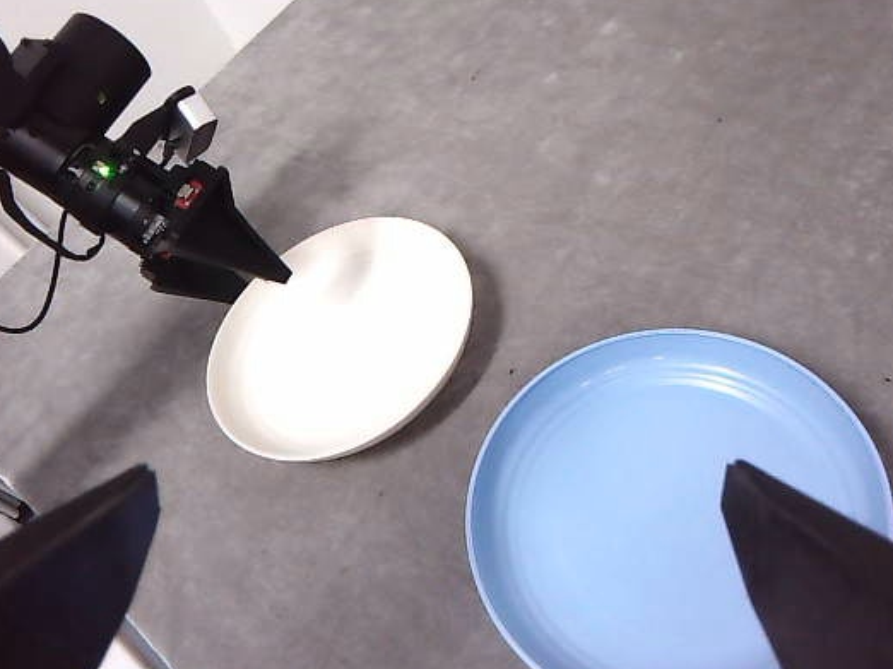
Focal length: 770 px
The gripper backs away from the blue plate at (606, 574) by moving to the left.
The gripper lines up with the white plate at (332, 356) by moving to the left.
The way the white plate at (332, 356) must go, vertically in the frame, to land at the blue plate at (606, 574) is down.
